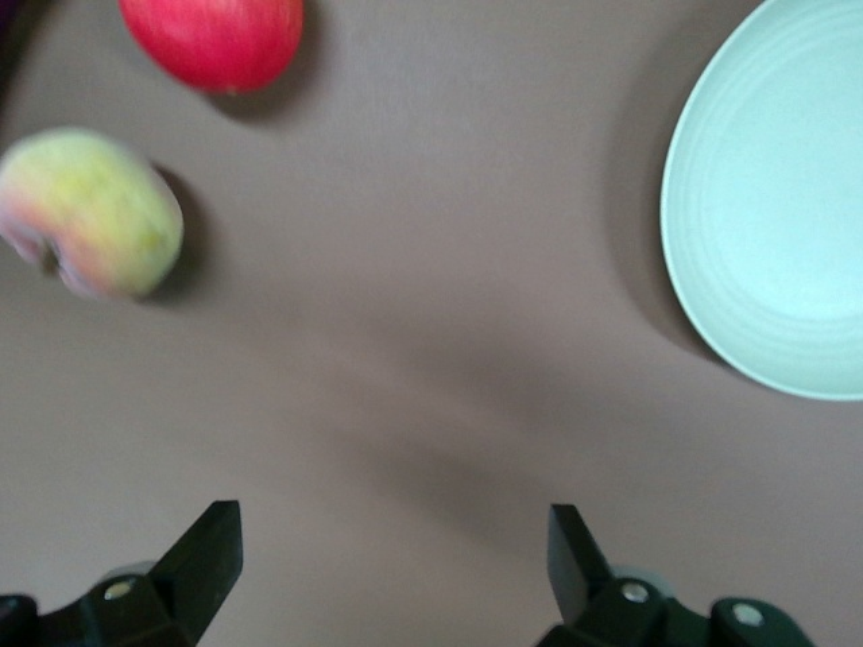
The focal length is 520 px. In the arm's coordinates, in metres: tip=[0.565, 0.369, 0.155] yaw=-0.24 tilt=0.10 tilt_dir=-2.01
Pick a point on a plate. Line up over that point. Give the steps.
Plate: pixel (762, 181)
Going straight down, the gripper lands at: (419, 370)
Offset right in the picture ≈ 0.189 m
Offset up in the picture ≈ 0.107 m
Picture right, in the arm's axes = (cos(yaw), sin(yaw)) = (cos(-0.24), sin(-0.24)) = (0.971, -0.238)
Picture up, in the arm's axes = (-sin(yaw), cos(yaw)) = (0.238, 0.971)
Move = offset right * picture right + offset up * picture up = 0.189 * (0.971, -0.238) + 0.107 * (0.238, 0.971) = (0.209, 0.059) m
Goal = tip + move = (0.565, 0.369) + (0.209, 0.059) = (0.774, 0.428) m
Distance to move = sqrt(0.209^2 + 0.059^2) = 0.217 m
Lined up already (within 0.02 m)? 0.217 >= 0.02, so no
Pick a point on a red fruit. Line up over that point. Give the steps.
Red fruit: pixel (220, 46)
Going straight down, the gripper lands at: (419, 370)
Offset right in the picture ≈ -0.082 m
Offset up in the picture ≈ 0.164 m
Picture right, in the arm's axes = (cos(yaw), sin(yaw)) = (cos(-0.24), sin(-0.24)) = (0.971, -0.238)
Picture up, in the arm's axes = (-sin(yaw), cos(yaw)) = (0.238, 0.971)
Move = offset right * picture right + offset up * picture up = -0.082 * (0.971, -0.238) + 0.164 * (0.238, 0.971) = (-0.041, 0.179) m
Goal = tip + move = (0.565, 0.369) + (-0.041, 0.179) = (0.524, 0.548) m
Distance to move = sqrt((-0.041)^2 + 0.179^2) = 0.184 m
Lined up already (within 0.02 m)? 0.184 >= 0.02, so no
